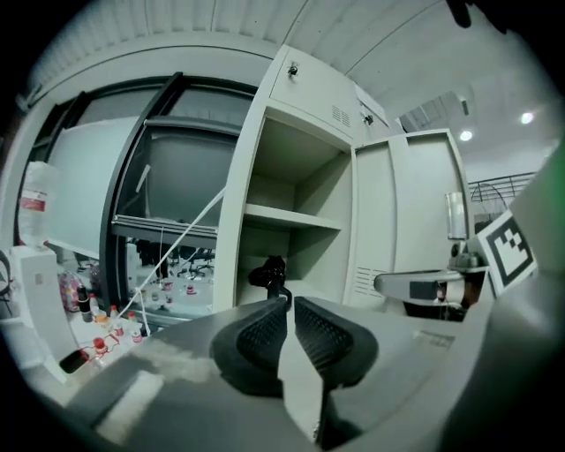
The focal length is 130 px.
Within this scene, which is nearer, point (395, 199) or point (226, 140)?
point (395, 199)

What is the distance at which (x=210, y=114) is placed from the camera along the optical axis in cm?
84.6

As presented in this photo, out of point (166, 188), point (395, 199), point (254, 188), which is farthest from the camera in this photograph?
point (166, 188)

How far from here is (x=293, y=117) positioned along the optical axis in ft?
0.80

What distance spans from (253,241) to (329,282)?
0.36 meters

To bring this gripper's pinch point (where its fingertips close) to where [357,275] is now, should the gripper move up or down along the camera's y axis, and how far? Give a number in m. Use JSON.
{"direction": "down", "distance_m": 0.057}

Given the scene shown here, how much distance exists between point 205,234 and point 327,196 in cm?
68.6

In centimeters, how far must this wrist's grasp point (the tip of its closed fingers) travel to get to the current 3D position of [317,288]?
32.8

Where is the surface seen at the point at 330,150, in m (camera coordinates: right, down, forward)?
(0.130, -0.224, 0.342)

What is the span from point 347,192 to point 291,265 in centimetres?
38.3

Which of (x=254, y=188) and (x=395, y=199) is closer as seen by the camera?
(x=395, y=199)

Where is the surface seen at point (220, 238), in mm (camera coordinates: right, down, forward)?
(-93, 15, 178)

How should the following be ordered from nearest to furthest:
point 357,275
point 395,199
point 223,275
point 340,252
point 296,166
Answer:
point 223,275 < point 395,199 < point 357,275 < point 340,252 < point 296,166

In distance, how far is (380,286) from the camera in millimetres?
136

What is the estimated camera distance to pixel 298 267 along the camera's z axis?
1.701ft

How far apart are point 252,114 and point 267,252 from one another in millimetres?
511

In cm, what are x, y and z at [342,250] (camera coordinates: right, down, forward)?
(14.6, 5.7, 32.5)

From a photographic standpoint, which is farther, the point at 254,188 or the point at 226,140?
the point at 226,140

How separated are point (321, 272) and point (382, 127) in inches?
24.82

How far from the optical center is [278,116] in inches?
9.47

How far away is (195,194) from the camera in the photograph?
2.864 ft

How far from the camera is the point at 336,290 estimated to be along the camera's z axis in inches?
12.48

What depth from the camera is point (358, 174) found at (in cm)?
30.0

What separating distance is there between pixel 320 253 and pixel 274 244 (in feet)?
0.83

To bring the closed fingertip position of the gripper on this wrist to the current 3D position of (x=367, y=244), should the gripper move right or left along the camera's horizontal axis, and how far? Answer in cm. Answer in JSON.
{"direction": "right", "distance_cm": 17.6}

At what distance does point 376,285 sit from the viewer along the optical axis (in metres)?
0.14

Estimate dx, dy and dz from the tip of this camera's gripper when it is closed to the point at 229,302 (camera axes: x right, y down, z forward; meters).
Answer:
(-0.093, 0.059, 0.067)
